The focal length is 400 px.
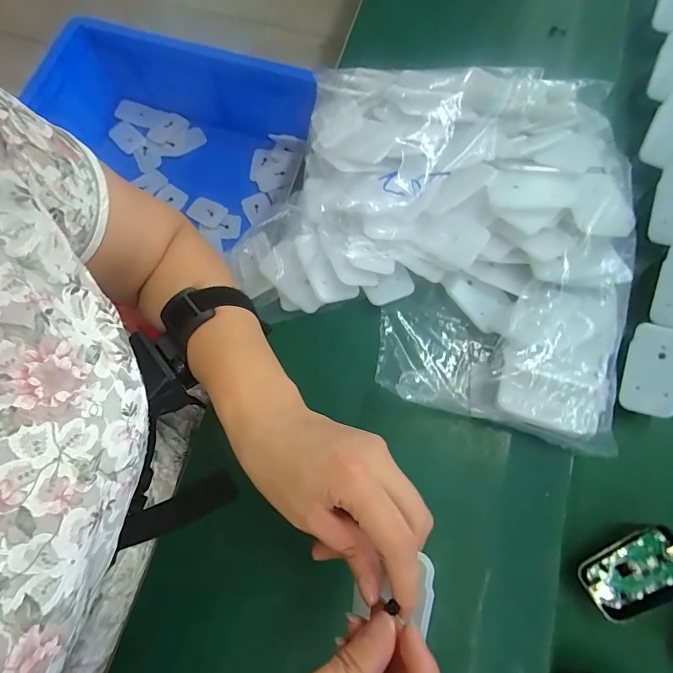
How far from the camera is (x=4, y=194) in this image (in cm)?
16.1

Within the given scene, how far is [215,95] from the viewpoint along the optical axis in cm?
64.5

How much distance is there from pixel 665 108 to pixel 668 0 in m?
0.154

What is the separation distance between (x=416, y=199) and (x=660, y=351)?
0.221 m

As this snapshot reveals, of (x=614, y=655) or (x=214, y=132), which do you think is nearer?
(x=614, y=655)

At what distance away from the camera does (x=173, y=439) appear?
37.4 centimetres

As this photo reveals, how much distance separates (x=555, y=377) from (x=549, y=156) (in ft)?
0.611

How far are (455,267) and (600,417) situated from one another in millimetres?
158

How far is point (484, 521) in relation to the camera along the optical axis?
1.019ft

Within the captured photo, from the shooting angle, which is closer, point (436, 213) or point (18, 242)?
point (18, 242)

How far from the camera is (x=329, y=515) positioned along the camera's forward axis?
0.207 meters

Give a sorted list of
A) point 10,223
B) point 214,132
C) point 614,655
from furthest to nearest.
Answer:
point 214,132, point 614,655, point 10,223

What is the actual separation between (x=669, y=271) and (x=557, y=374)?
14.2cm

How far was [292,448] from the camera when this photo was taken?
209mm

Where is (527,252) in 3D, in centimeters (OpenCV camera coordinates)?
(16.0, -7.1, 33.1)

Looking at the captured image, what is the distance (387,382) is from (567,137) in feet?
0.860

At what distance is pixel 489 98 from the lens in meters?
0.344

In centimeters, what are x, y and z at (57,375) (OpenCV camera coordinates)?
(-12.2, 1.7, 17.4)

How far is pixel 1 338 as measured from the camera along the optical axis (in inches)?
6.29

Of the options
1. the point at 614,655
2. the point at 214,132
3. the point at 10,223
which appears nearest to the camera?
the point at 10,223

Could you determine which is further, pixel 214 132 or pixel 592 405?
pixel 214 132

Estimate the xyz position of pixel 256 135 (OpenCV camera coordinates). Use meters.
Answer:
(-0.139, -0.348, 0.686)

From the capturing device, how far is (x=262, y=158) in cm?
69.1
